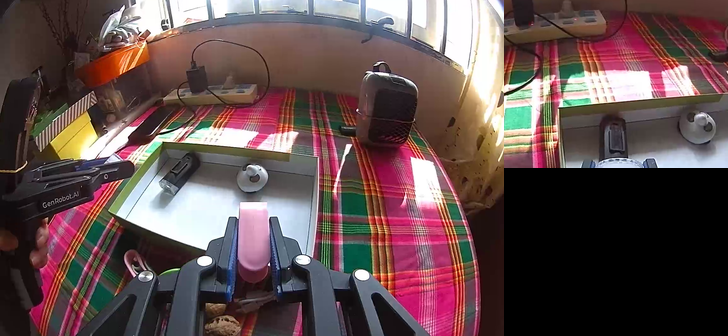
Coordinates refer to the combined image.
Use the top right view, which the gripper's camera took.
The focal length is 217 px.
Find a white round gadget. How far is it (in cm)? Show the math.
Pixel: (697, 127)
Edges: (692, 143), (701, 111)
Span in pixels = sqrt((701 - 692)^2 + (143 - 111)^2) = 33 px
Actual span ≈ 3.8 cm
Depth = focal length * actual span / span in pixels = 217 * 3.8 / 33 = 25.0 cm
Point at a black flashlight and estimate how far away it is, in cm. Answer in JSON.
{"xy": [613, 140], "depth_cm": 20.6}
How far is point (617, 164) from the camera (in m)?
0.107
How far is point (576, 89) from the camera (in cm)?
28.3
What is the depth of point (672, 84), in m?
0.315
